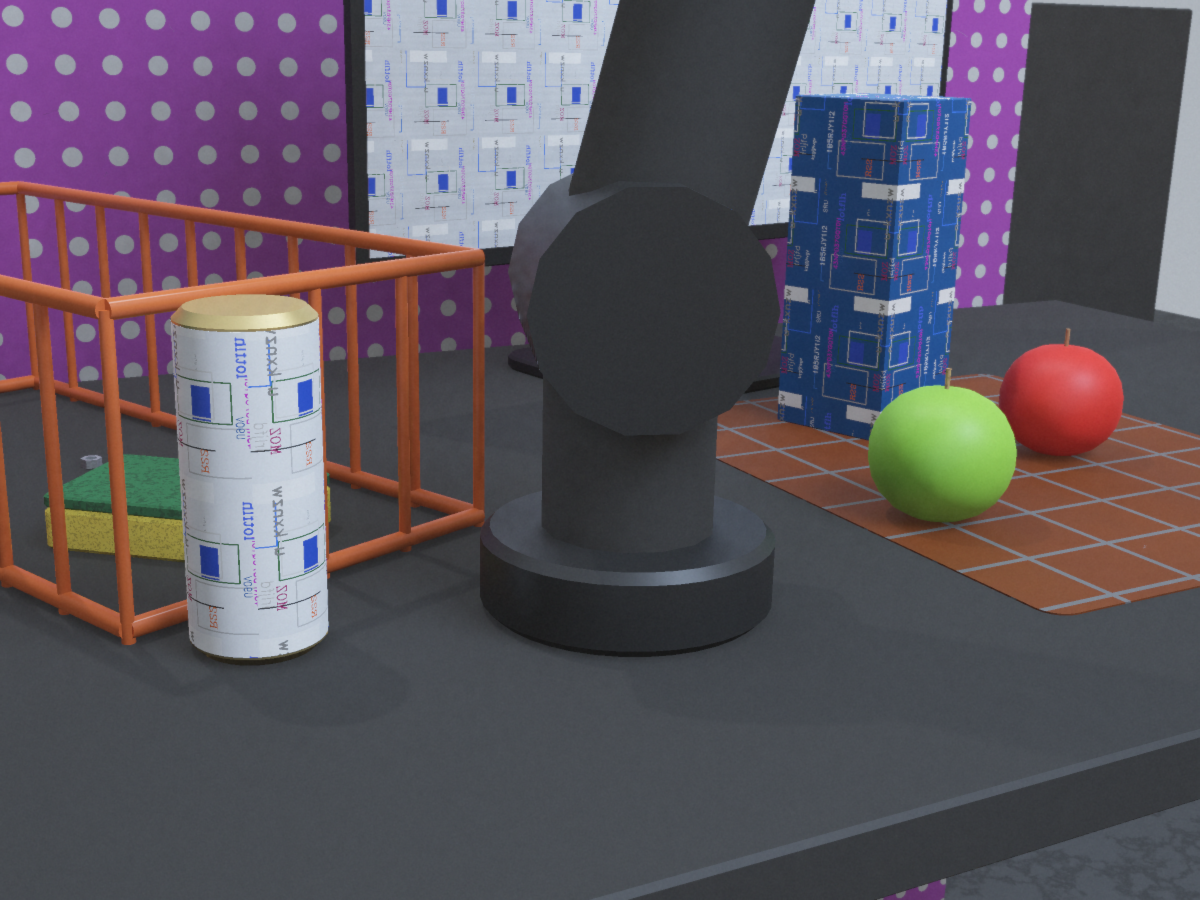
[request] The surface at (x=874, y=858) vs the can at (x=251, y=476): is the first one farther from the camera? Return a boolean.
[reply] False
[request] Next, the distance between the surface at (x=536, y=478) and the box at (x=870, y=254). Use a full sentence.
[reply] The Euclidean distance from the surface at (x=536, y=478) to the box at (x=870, y=254) measures 9.5 inches.
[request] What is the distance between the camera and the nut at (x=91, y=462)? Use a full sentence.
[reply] The range from the camera to the nut at (x=91, y=462) is 31.1 inches.
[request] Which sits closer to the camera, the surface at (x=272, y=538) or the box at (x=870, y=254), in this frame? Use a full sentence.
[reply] Looking at the surface at (x=272, y=538) and the box at (x=870, y=254), what sits nearer the lens is the surface at (x=272, y=538).
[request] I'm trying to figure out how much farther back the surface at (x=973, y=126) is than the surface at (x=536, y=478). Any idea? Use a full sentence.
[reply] Compared with the surface at (x=536, y=478), the surface at (x=973, y=126) is farther from the lens by 23.8 inches.
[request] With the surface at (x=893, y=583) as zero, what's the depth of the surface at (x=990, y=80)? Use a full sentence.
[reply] Behind the surface at (x=893, y=583), at a greater camera distance, sits the surface at (x=990, y=80), by 29.2 inches.
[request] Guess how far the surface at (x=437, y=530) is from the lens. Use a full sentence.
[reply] From the viewpoint of this photo, the surface at (x=437, y=530) is 27.1 inches away.
